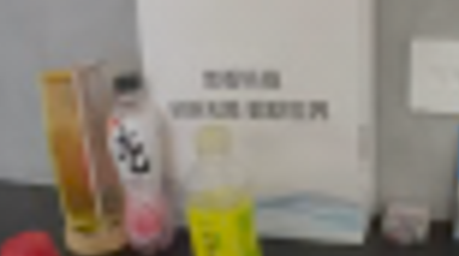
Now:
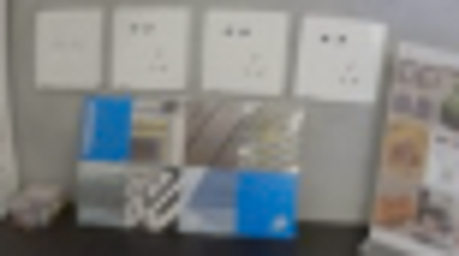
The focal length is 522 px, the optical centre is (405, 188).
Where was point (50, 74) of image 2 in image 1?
[427, 99]
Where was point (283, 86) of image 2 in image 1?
out of view
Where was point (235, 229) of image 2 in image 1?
out of view
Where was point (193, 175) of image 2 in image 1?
out of view
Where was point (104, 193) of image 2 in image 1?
out of view
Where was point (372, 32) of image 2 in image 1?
out of view
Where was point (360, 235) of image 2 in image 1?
out of view
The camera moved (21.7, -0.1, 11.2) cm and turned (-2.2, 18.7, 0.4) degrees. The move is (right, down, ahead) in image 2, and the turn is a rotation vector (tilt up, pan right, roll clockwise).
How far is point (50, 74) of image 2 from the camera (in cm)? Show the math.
In image 1: (427, 99)
Lens distortion: too large to triangulate
Depth ≈ 46.2 cm
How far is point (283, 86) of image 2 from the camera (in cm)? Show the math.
In image 1: out of view, so can't triangulate
Depth ≈ 51.9 cm
